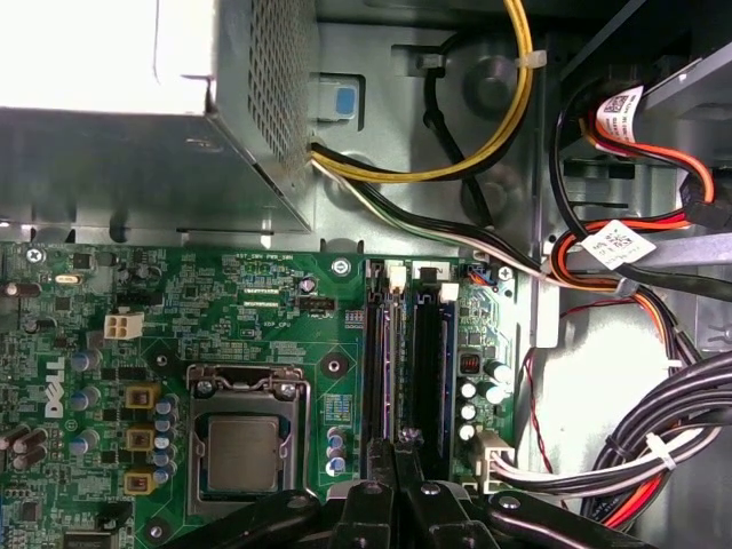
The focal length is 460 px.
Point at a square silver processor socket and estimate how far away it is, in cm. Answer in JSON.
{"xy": [243, 452], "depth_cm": 19.2}
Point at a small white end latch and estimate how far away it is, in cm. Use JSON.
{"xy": [395, 276], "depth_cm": 19.2}
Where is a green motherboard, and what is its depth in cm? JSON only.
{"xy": [230, 297], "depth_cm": 19.8}
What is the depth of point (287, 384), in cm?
19.7
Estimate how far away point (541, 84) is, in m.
0.21
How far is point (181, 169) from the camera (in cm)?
8.9
